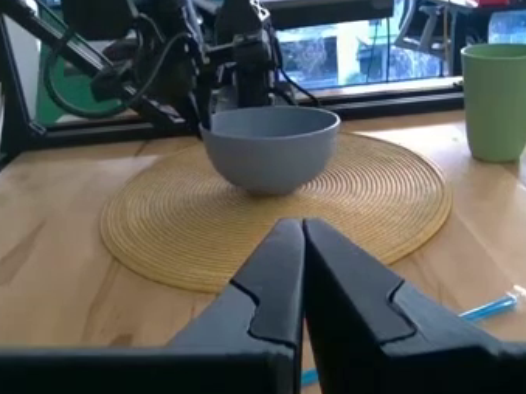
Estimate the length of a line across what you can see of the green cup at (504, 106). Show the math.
True size ≈ 13.5 cm
Opposite edges: (504, 44), (504, 160)
Size in the image = 160 - 44 = 116 px
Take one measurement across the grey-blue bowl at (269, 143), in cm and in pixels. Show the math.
True size ≈ 12.3 cm
Opposite edges: (207, 150), (332, 150)
Size in the image = 332 - 207 = 125 px
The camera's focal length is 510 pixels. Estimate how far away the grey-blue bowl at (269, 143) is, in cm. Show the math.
Depth = focal length × true size / size in the image = 510 × 12.3 / 125 = 50.2 cm
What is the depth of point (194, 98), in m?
0.52
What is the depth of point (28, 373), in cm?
3.4
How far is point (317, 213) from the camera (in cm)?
48.8
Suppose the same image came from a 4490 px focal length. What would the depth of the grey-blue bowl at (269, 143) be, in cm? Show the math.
Depth = focal length × true size / size in the image = 4490 × 12.3 / 125 = 441.8 cm
